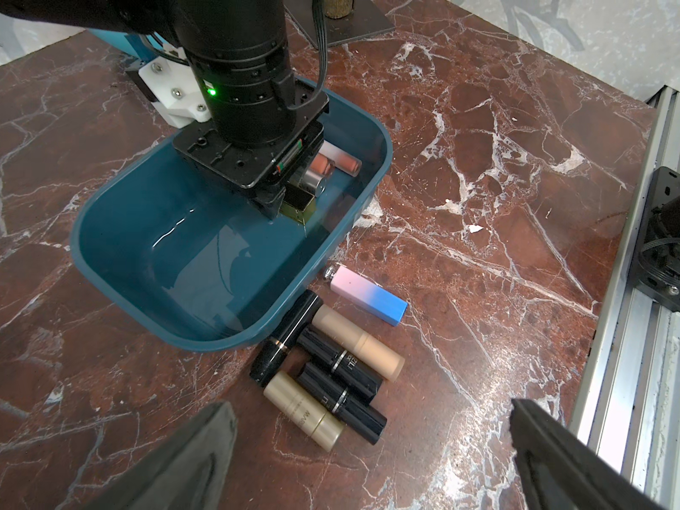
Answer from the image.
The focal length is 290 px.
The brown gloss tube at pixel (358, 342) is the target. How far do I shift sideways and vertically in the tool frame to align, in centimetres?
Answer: left by 0.9 centimetres / down by 8.3 centimetres
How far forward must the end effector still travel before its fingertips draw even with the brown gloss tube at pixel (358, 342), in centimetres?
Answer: roughly 11.9 centimetres
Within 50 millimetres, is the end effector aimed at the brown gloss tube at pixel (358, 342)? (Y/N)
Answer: N
